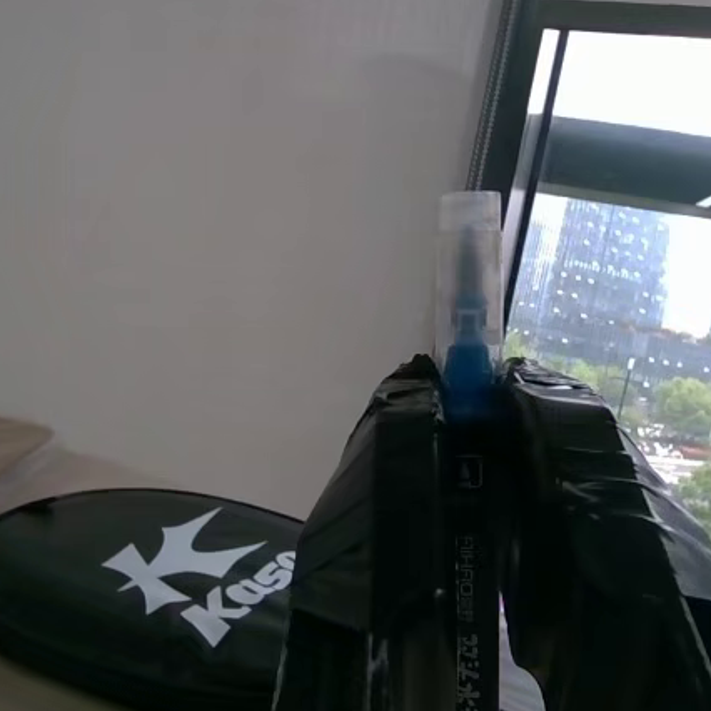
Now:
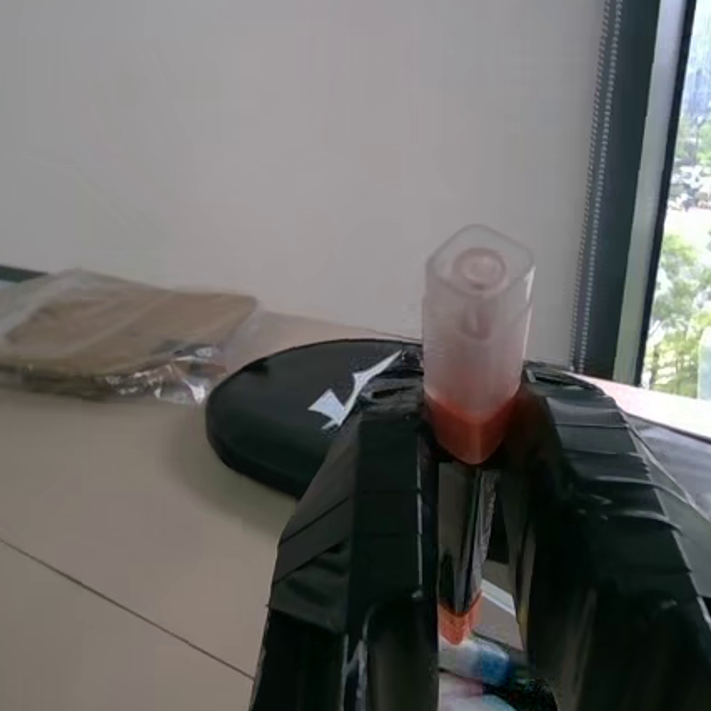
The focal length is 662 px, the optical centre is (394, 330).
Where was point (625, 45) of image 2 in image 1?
hidden
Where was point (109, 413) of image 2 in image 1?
out of view
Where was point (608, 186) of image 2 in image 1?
hidden
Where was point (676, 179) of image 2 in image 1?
hidden
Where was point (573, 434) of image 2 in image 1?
on the gripper
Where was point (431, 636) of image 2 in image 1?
on the gripper
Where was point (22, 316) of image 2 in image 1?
out of view
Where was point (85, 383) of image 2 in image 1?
out of view
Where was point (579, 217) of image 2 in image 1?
hidden
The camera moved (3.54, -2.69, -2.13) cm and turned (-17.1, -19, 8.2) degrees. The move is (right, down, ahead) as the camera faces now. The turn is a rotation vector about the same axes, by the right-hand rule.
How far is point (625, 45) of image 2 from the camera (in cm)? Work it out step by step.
In image 1: hidden, so can't triangulate
Estimated depth ≈ 62.9 cm
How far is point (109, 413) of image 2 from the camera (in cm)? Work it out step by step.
In image 1: out of view, so can't triangulate
Estimated depth ≈ 53.8 cm
